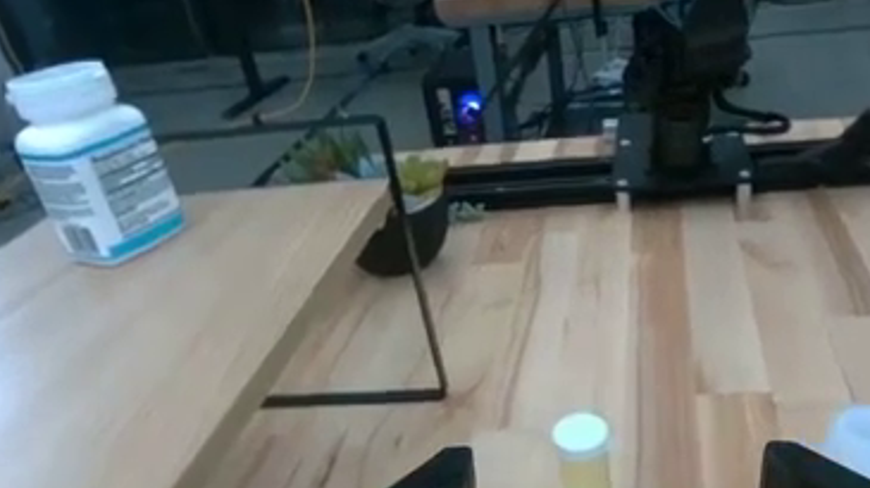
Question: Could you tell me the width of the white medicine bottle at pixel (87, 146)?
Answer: Roughly 5.4 cm

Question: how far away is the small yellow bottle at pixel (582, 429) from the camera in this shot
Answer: Roughly 35.5 cm

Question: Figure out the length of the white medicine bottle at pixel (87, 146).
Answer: Roughly 8.8 cm

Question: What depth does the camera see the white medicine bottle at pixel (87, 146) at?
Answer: Roughly 33.2 cm

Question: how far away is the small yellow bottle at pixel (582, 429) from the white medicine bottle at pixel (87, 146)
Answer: Roughly 25.1 cm

